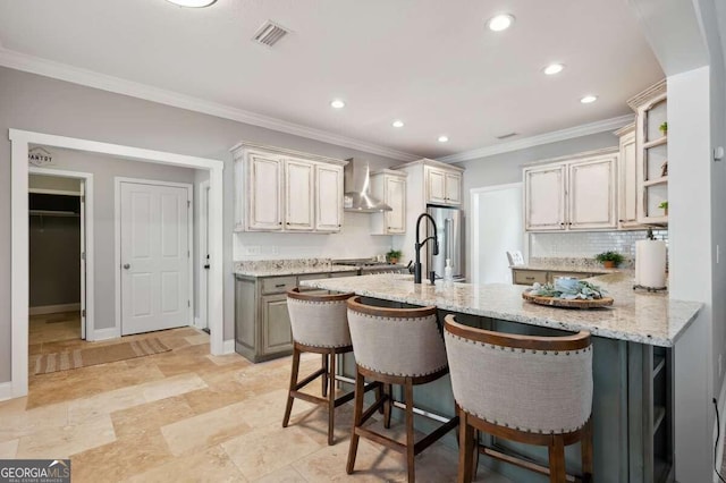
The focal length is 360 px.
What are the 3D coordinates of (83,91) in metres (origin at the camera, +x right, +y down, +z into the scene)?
(-2.50, -1.34, 3.19)

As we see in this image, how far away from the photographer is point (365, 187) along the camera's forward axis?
5.04 meters

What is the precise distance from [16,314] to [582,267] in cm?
594

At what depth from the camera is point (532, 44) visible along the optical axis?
105 inches

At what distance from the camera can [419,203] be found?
17.7 ft

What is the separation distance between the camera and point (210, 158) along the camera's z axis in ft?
12.9

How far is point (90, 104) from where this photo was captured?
322 centimetres

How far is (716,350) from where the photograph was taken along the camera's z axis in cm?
206

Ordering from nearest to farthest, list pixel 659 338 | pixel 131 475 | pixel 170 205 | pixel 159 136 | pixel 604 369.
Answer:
pixel 659 338, pixel 604 369, pixel 131 475, pixel 159 136, pixel 170 205

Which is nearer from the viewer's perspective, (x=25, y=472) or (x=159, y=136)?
(x=25, y=472)

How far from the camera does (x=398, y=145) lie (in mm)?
5535

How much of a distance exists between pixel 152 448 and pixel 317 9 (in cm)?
291

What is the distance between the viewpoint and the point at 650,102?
2.54m

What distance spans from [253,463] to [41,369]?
115 inches

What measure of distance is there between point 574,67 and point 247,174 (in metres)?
3.24

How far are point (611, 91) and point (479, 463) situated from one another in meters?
3.57

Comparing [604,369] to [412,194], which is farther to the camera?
[412,194]

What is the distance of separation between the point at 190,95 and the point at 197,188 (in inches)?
74.2

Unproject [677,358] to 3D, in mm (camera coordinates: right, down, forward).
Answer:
(1621, 605, 1840)

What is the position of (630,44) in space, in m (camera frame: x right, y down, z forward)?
(1.98, -1.46, 2.65)

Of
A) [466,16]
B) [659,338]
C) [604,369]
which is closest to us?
[659,338]

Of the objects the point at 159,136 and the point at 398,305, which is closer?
the point at 398,305

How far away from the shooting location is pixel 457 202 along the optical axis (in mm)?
5805
